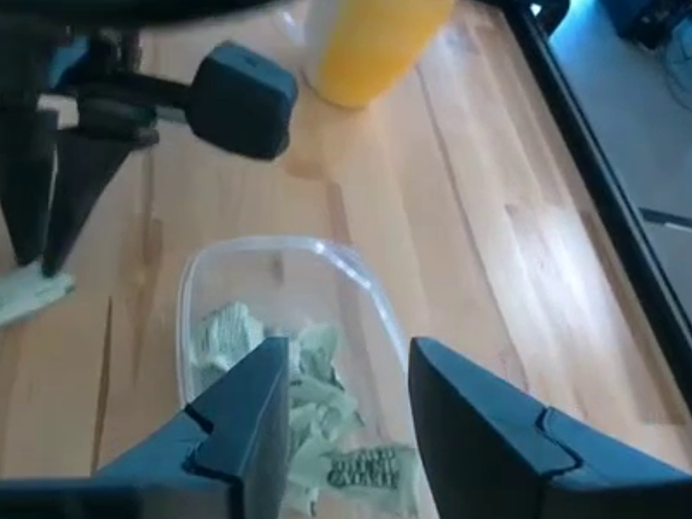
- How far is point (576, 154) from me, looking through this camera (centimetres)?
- ~49.1 centimetres
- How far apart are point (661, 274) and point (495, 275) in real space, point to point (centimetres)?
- ~13.8 centimetres
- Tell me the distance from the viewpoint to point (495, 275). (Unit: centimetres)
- ~37.0 centimetres
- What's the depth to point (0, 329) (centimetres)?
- ~22.4 centimetres
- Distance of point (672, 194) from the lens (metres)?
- ~2.329 metres
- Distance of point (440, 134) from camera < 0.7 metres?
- yes
